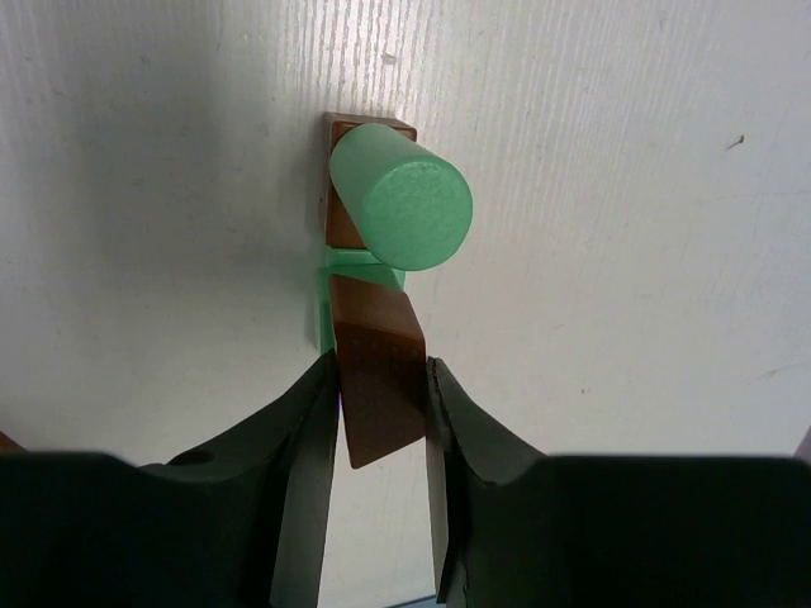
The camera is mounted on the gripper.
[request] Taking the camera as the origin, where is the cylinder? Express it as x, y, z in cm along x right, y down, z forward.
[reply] -0.1, -2.8, 11.8
